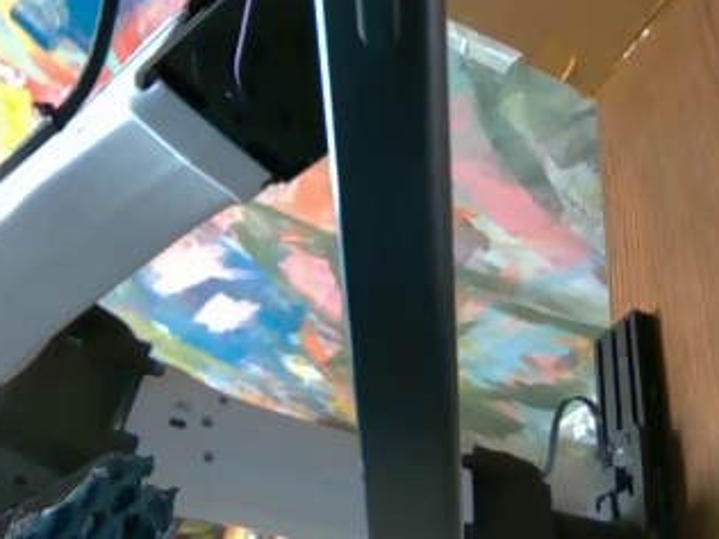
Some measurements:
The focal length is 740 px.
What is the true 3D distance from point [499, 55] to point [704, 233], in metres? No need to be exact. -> 0.40 m.
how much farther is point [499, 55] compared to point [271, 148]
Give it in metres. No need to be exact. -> 0.63 m.
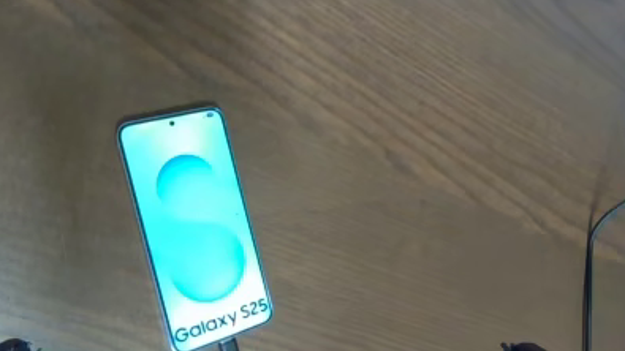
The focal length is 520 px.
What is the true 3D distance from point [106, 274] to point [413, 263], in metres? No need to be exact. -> 0.24 m.
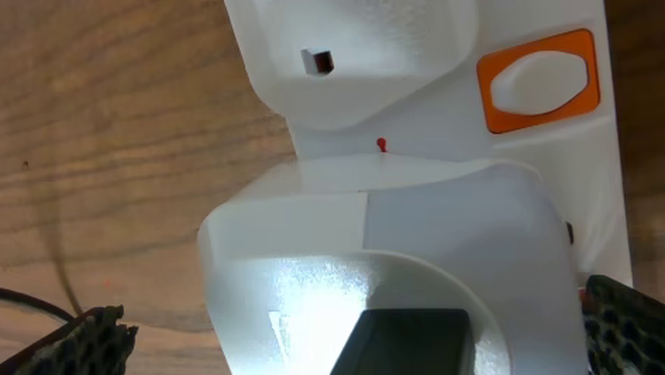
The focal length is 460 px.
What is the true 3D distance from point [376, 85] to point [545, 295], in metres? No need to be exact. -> 0.05 m.
